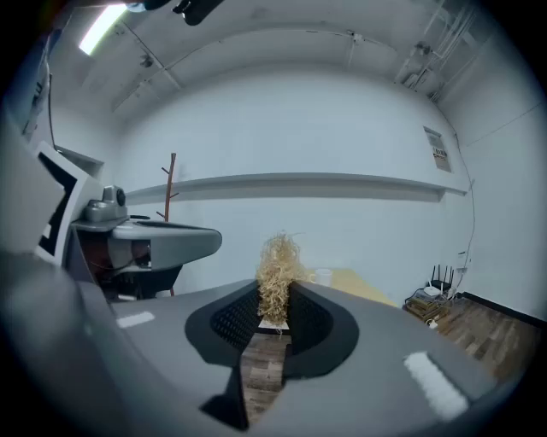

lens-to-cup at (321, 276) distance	65.4 cm
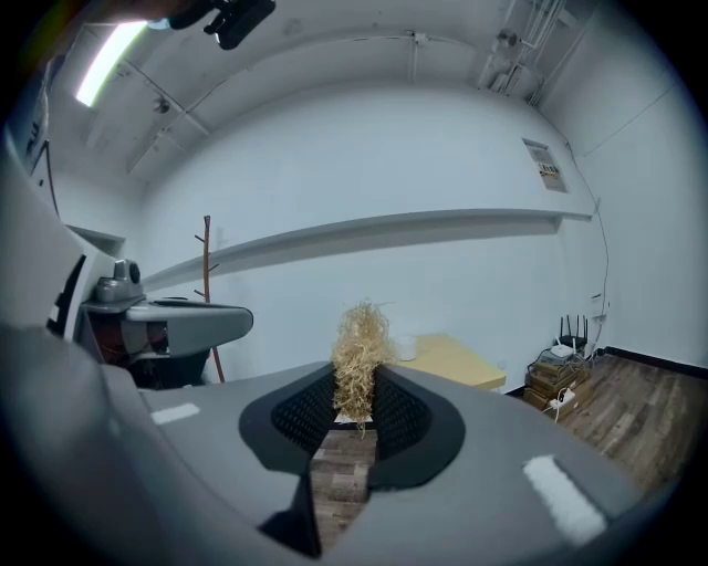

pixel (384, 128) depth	92.6 cm
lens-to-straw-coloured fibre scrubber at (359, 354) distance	8.4 cm
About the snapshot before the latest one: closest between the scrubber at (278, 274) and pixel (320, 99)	the scrubber at (278, 274)
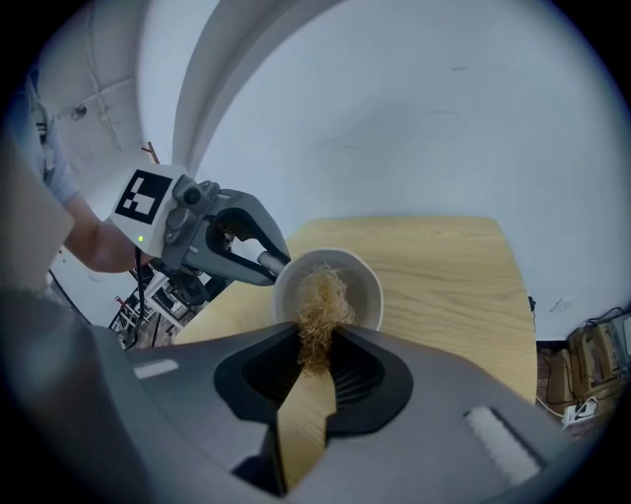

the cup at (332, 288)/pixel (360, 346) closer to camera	pixel (360, 346)
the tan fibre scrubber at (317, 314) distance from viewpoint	9.1 cm
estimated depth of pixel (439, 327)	14.7 cm
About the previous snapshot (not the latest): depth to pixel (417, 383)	7.0 cm
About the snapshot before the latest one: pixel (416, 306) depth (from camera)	100.5 cm
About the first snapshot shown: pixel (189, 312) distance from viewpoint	4.6 cm
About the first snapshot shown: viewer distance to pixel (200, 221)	112.9 cm
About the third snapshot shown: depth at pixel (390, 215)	39.9 cm
